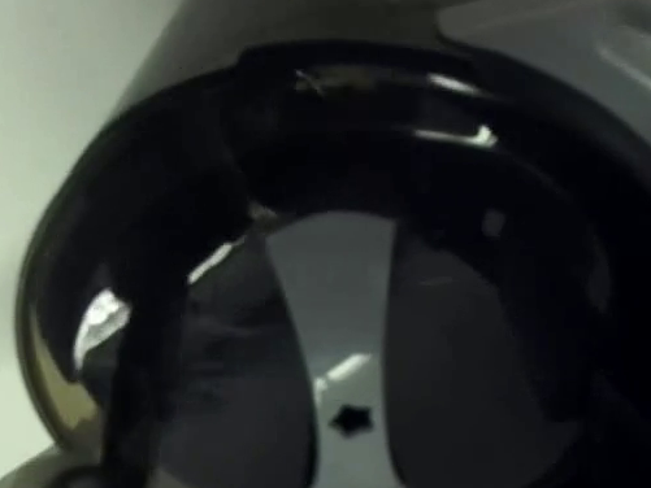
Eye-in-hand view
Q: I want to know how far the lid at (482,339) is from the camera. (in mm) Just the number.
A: 148
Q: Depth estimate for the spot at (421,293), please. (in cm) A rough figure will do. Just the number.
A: 14
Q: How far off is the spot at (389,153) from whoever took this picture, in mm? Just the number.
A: 132
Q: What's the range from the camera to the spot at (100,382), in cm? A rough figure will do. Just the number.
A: 15
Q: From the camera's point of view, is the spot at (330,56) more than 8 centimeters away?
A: Yes.
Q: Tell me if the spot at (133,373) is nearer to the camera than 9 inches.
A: Yes.
